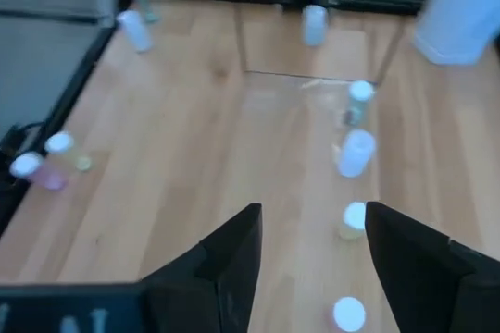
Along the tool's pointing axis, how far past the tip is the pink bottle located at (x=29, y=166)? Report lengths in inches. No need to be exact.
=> Roughly 9 in ahead of the tips.
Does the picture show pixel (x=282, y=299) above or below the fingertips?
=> Pixel (x=282, y=299) appears below the fingertips in the picture.
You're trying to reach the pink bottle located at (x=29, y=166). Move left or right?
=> Left.
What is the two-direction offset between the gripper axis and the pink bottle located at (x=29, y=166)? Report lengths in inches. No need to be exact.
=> Move the gripper 13 in to the left and 3 in down.
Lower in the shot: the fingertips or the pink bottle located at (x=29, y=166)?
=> In the shot, the fingertips appear lower than the pink bottle located at (x=29, y=166).
